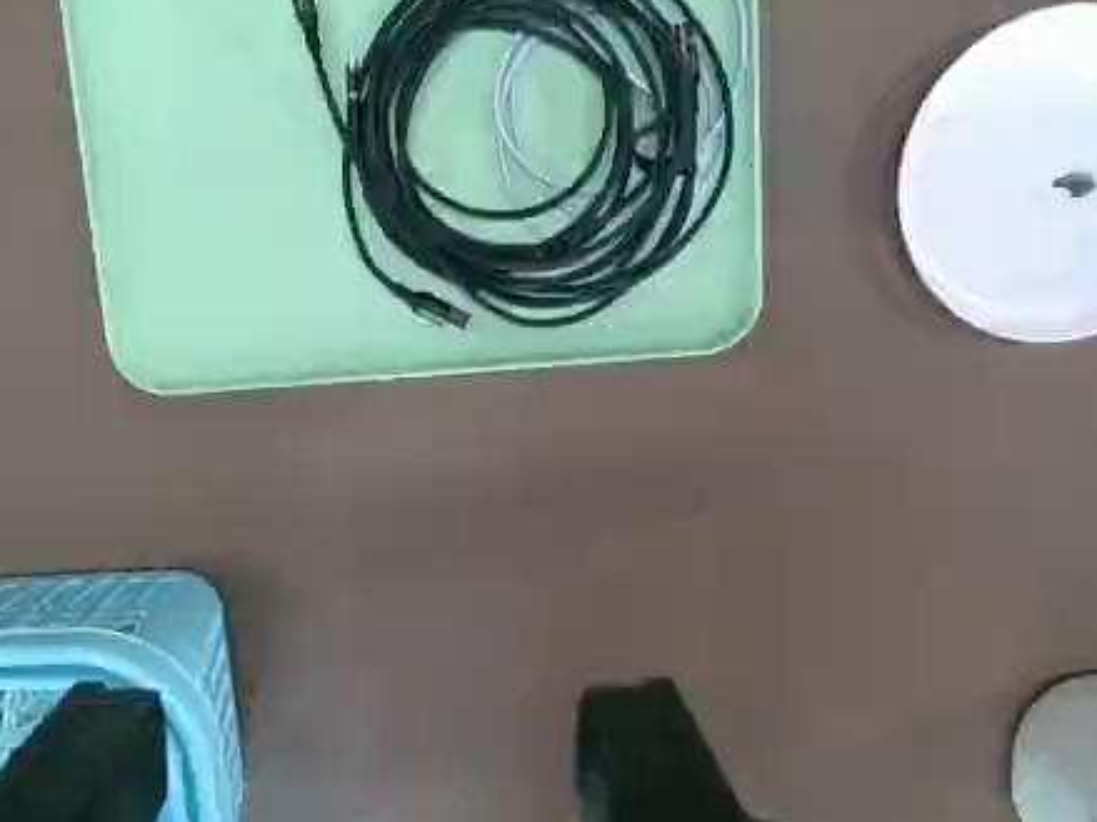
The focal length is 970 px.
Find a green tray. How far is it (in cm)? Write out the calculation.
Location: (186, 161)
Edge pixels: (81, 156), (759, 103)
Span in the image = √((759 - 81)² + (156 - 103)²) = 680 px
Real span ≈ 38.2 cm
Depth = focal length × real span / span in the image = 970 × 38.2 / 680 = 54.5 cm
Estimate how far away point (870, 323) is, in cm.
56.6
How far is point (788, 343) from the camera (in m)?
0.568
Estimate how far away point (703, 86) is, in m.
0.534
